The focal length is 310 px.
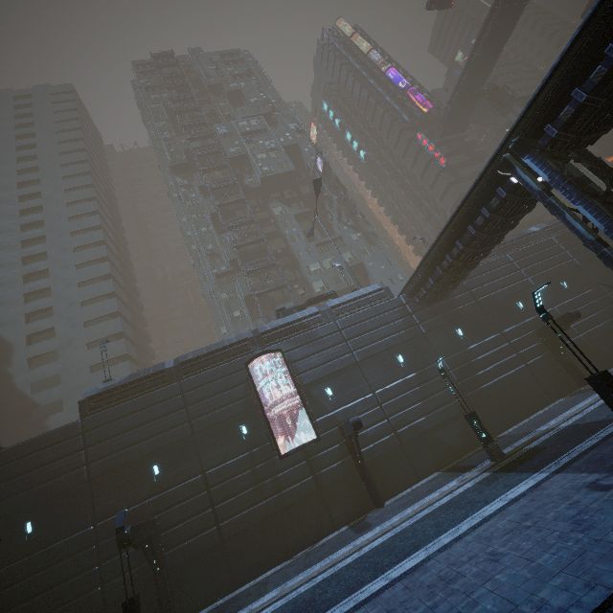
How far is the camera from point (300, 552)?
56.0 ft

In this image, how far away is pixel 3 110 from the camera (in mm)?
53906

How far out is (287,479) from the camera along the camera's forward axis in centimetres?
1850

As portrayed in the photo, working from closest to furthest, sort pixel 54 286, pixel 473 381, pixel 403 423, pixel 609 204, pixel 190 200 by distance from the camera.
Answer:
1. pixel 609 204
2. pixel 403 423
3. pixel 473 381
4. pixel 54 286
5. pixel 190 200

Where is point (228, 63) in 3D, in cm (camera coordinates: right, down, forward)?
(-1751, -5446, 6875)

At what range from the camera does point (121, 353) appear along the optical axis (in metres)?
35.4

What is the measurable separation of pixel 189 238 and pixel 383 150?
40.4 m

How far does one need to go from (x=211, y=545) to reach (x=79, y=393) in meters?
25.7

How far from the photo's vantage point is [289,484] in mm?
18391

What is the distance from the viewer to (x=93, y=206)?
4538 cm

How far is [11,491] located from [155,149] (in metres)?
57.1

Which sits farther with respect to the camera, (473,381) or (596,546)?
(473,381)

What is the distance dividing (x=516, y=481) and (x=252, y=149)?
52.8m

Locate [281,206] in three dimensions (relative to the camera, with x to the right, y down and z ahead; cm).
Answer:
(-404, -1593, 4878)

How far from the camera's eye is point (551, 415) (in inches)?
757

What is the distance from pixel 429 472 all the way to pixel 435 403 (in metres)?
4.39

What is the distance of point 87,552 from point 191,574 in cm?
557

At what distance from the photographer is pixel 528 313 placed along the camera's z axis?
25844 millimetres

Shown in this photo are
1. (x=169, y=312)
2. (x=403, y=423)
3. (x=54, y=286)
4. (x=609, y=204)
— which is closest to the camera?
(x=609, y=204)

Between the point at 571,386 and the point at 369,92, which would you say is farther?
the point at 369,92

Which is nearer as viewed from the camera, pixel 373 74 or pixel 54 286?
pixel 54 286

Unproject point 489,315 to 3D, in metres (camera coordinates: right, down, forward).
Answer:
(15.22, 0.76, 25.44)

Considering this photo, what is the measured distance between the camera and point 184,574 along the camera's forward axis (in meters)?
16.2
